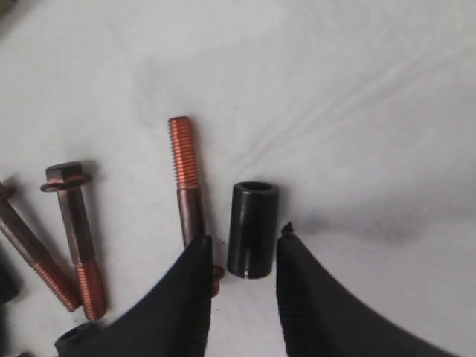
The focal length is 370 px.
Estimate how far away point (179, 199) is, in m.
0.150
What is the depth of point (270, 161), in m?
0.149
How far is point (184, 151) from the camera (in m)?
0.150
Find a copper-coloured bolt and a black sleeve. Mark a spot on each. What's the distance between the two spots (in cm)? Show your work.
Copper-coloured bolt: pixel (186, 178), depth ≈ 14.9 cm
Black sleeve: pixel (253, 222), depth ≈ 13.7 cm
Offset in the image plane ≈ 3.1 cm
Depth offset = 14.9 - 13.7 = 1.2 cm
Total distance = √(offset in the image plane² + depth offset²) = √(3.1² + 1.2²) = 3.3 cm
